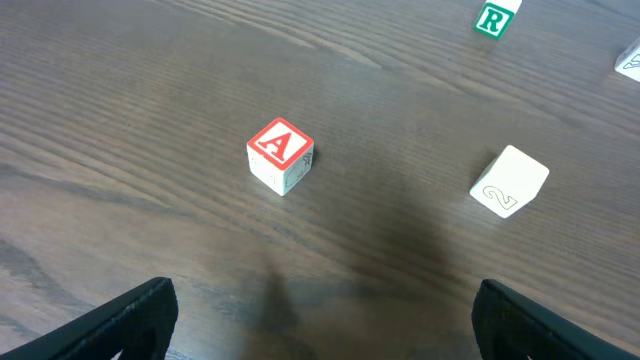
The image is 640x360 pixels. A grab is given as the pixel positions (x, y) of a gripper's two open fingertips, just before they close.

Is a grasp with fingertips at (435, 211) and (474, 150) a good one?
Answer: No

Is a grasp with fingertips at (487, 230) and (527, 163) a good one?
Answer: Yes

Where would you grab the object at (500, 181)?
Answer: [[467, 164], [533, 212]]

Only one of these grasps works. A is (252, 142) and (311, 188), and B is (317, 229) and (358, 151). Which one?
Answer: A

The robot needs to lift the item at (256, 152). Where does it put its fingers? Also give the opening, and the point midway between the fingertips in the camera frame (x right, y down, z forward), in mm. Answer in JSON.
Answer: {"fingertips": [[247, 207], [315, 132]], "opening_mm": 73, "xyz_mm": [-25, -9, 214]}

